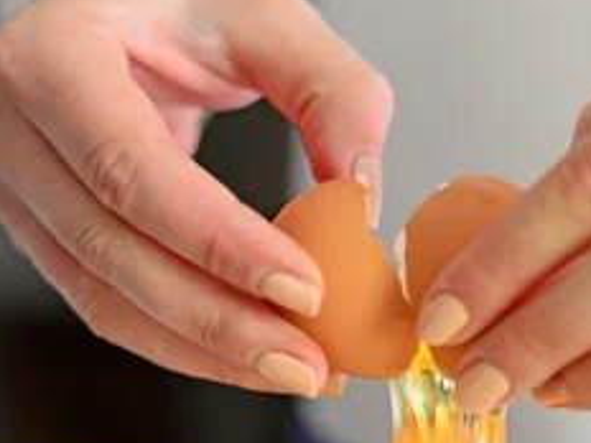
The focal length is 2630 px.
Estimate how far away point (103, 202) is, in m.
0.58
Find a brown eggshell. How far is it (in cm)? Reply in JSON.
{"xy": [352, 283], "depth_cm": 54.0}
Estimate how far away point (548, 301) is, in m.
0.51
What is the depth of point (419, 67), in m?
0.70
